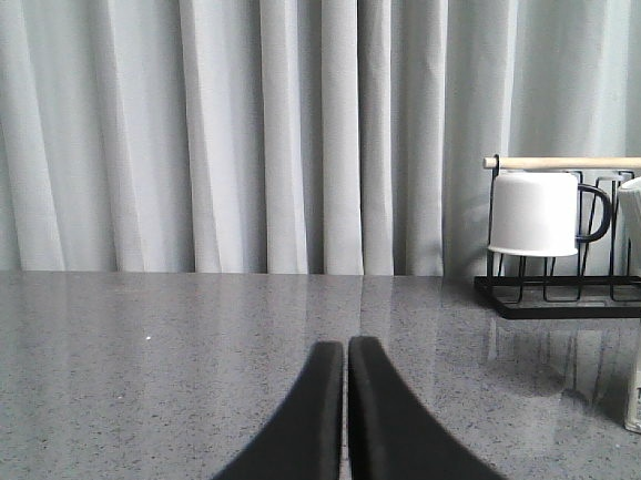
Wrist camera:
To grasp the cup at column 536, row 204, the gripper must open about 8.8 cm.
